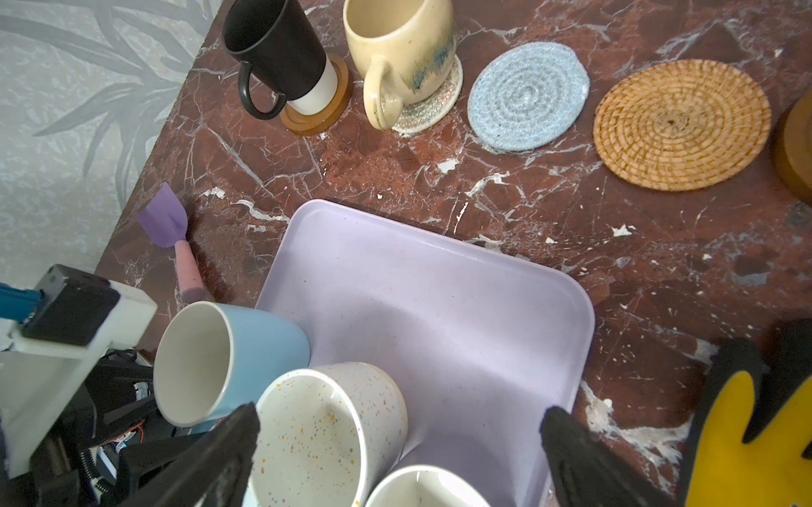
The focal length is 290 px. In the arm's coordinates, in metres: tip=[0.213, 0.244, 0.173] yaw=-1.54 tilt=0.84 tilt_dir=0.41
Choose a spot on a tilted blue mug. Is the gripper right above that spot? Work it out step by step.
Tilted blue mug: at (263, 347)
Where the gripper would land: (467, 375)
Gap right in the image ≈ -0.148 m
Gap up in the image ≈ 0.023 m
Image right, in the arm's axes = (cos(yaw), sin(yaw)) = (cos(-1.54), sin(-1.54)) = (0.031, -1.000)
Image up, in the arm's axes = (-sin(yaw), cos(yaw)) = (1.000, 0.031)
Move = gap right × image right + gap up × image up = -0.148 × (0.031, -1.000) + 0.023 × (1.000, 0.031) = (0.018, 0.149) m
Goal = tip + move = (0.213, 0.244) + (0.018, 0.149) = (0.231, 0.393) m
Distance to move = √(0.018² + 0.149²) = 0.150 m
Lined up (within 0.02 m)? 0.150 ≥ 0.02, so no
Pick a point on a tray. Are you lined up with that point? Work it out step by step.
Tray: at (439, 307)
Where the gripper would land: (467, 375)
Gap right in the image ≈ -0.020 m
Gap up in the image ≈ 0.053 m
Image right, in the arm's axes = (cos(yaw), sin(yaw)) = (cos(-1.54), sin(-1.54)) = (0.031, -1.000)
Image up, in the arm's axes = (-sin(yaw), cos(yaw)) = (1.000, 0.031)
Move = gap right × image right + gap up × image up = -0.020 × (0.031, -1.000) + 0.053 × (1.000, 0.031) = (0.052, 0.022) m
Goal = tip + move = (0.213, 0.244) + (0.052, 0.022) = (0.265, 0.266) m
Distance to move = √(0.052² + 0.022²) = 0.056 m
Lined up (within 0.02 m)? 0.056 ≥ 0.02, so no
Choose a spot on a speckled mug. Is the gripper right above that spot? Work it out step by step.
Speckled mug: at (325, 430)
Where the gripper would land: (467, 375)
Gap right in the image ≈ -0.125 m
Gap up in the image ≈ -0.044 m
Image right, in the arm's axes = (cos(yaw), sin(yaw)) = (cos(-1.54), sin(-1.54)) = (0.031, -1.000)
Image up, in the arm's axes = (-sin(yaw), cos(yaw)) = (1.000, 0.031)
Move = gap right × image right + gap up × image up = -0.125 × (0.031, -1.000) + (-0.044) × (1.000, 0.031) = (-0.048, 0.124) m
Goal = tip + move = (0.213, 0.244) + (-0.048, 0.124) = (0.165, 0.368) m
Distance to move = √((-0.048)² + 0.124²) = 0.133 m
Lined up (within 0.02 m)? 0.133 ≥ 0.02, so no
